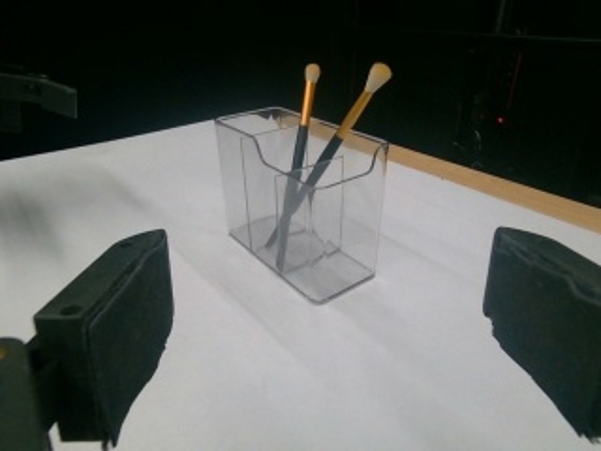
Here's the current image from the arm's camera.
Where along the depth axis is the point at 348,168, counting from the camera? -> 285 millimetres
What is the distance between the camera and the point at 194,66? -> 807 millimetres
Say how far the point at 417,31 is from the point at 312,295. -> 1177 millimetres
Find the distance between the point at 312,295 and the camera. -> 276 millimetres
